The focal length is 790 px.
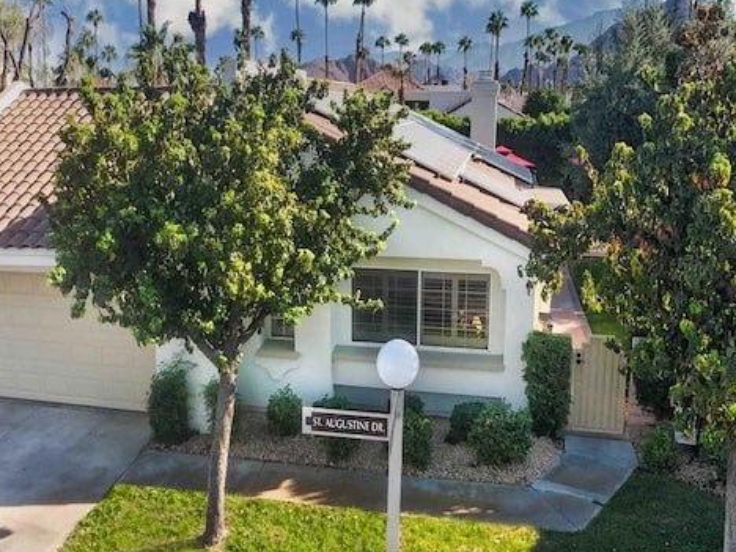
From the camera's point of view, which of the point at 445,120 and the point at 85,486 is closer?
the point at 85,486

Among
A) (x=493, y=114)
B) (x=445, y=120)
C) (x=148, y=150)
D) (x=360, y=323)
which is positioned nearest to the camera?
(x=148, y=150)

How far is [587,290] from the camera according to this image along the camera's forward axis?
7.82m

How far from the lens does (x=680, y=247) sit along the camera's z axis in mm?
7085

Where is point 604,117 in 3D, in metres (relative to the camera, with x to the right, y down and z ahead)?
(8.55, -5.75, 28.86)

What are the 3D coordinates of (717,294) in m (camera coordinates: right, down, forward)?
(3.00, 0.16, 6.89)

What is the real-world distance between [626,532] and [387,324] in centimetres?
492

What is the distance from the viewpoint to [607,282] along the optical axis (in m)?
7.67

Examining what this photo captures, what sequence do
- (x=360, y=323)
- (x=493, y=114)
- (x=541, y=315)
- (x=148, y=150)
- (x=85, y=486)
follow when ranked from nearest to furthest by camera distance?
(x=148, y=150), (x=85, y=486), (x=360, y=323), (x=541, y=315), (x=493, y=114)

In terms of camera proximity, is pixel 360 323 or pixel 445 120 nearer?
pixel 360 323

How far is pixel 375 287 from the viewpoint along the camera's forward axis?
41.8 ft

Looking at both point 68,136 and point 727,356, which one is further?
point 68,136

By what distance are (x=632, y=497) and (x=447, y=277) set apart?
4178 mm

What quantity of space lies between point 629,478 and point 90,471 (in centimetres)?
749

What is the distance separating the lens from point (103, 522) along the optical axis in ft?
31.8

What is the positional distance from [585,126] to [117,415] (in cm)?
2243

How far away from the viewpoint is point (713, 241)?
21.7ft

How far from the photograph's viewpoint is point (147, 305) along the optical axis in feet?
26.3

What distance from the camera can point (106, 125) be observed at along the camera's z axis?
8172mm

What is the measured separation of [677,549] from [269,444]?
5684 millimetres

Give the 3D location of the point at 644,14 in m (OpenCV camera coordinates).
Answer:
(10.27, -9.73, 29.78)

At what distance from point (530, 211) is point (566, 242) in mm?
706

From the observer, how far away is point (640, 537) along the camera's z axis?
937 centimetres
